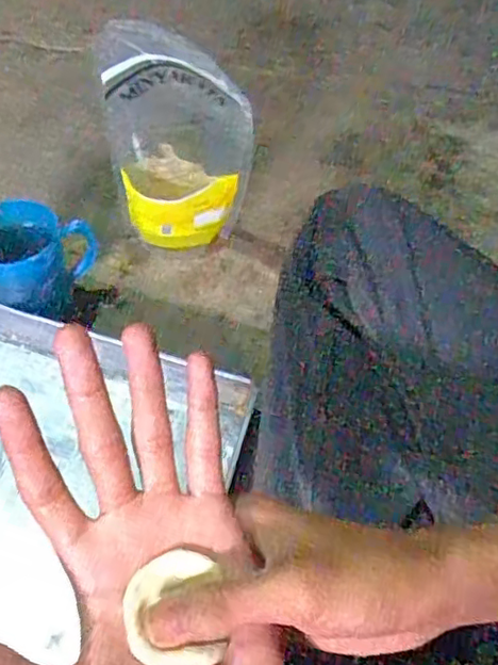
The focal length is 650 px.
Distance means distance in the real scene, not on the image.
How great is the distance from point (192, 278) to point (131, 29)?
0.861 feet

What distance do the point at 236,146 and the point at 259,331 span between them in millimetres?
184

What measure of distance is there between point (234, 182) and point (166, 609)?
47.1cm

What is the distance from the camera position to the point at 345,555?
0.29 metres

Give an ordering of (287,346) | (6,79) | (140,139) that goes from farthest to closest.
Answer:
(6,79) → (140,139) → (287,346)

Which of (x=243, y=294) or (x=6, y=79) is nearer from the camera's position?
(x=243, y=294)

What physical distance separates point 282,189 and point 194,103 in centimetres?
17.0

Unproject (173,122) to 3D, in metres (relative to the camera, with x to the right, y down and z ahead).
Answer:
(-0.072, -0.201, 0.606)

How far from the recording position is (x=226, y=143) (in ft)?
2.05

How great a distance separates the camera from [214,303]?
672 millimetres

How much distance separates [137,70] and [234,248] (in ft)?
0.81

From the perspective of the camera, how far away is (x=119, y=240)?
0.70 metres

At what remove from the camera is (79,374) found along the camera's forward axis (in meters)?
0.25

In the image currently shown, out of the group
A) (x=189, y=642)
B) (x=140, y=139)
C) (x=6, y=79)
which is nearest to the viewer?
(x=189, y=642)

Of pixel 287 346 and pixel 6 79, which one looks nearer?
pixel 287 346

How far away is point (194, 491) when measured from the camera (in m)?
0.29

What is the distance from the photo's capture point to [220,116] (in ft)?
1.94

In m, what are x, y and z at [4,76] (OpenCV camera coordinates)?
(-0.330, -0.347, 0.831)

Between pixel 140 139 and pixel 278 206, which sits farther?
pixel 278 206

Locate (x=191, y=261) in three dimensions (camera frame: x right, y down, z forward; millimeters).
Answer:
(-64, -78, 701)

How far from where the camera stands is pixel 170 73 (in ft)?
1.81

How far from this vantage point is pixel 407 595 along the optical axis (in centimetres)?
28.7

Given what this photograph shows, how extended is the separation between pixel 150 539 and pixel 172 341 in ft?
1.28
